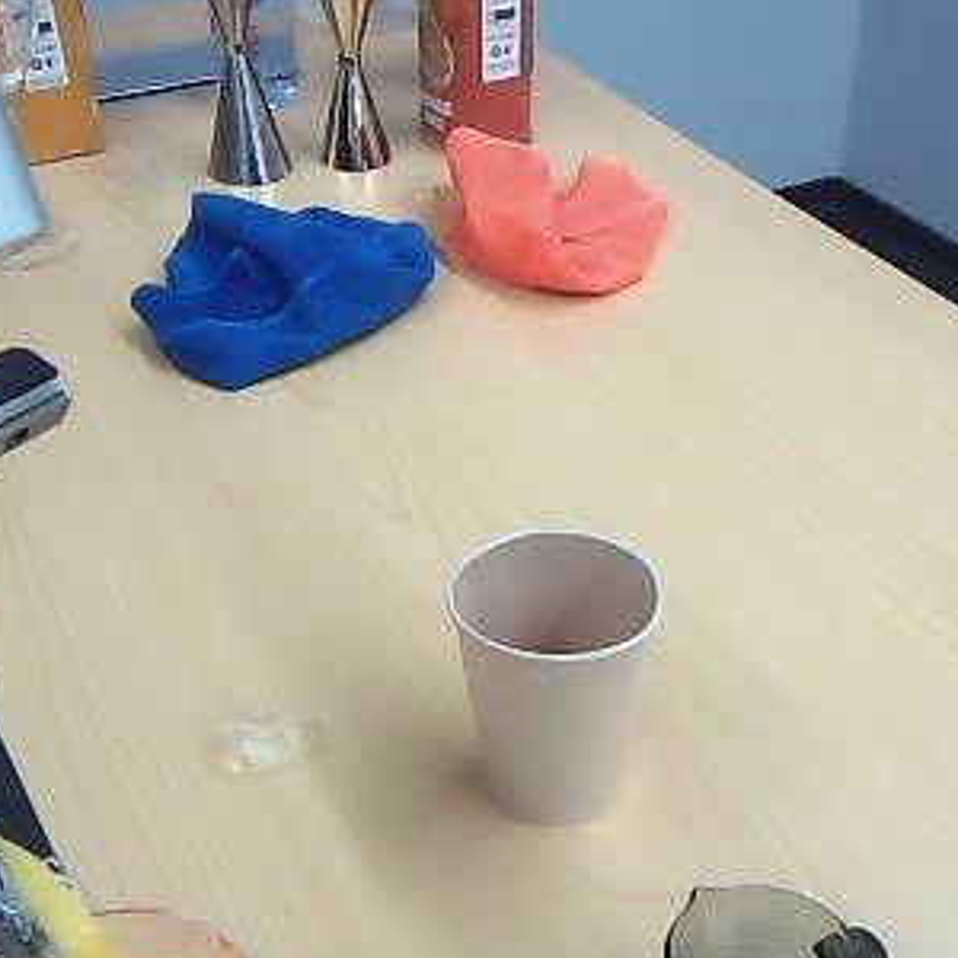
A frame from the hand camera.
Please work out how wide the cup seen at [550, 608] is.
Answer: 6.0cm wide.
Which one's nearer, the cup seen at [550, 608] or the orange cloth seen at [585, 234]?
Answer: The cup is nearer.
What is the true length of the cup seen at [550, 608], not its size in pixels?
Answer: Approximately 10.9cm.
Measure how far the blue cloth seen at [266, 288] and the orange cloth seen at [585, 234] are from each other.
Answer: roughly 20.3cm
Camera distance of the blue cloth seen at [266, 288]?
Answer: The camera is 85.0cm from the blue cloth seen at [266, 288].
